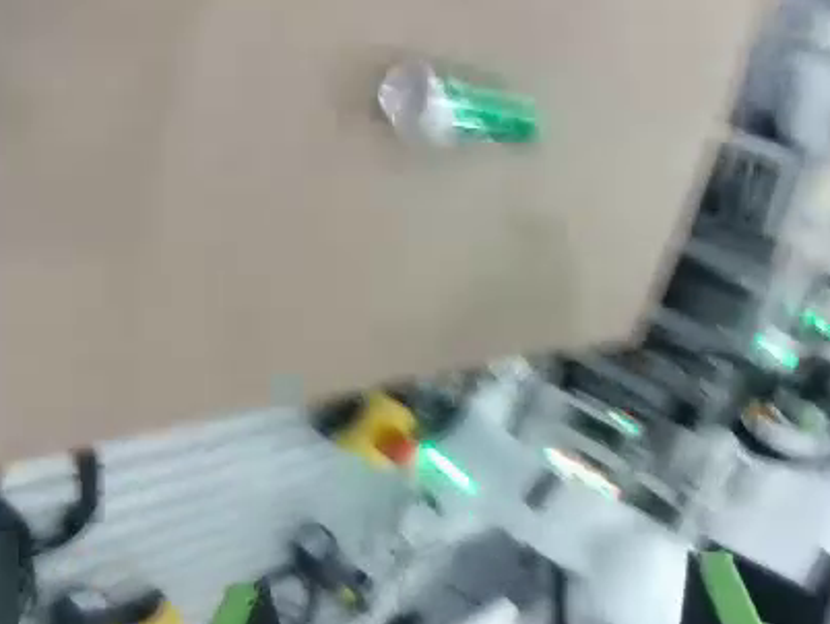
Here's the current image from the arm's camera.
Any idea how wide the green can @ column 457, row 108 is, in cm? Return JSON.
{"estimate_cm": 4.8}
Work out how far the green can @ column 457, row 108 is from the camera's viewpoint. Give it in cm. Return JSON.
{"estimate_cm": 48.0}
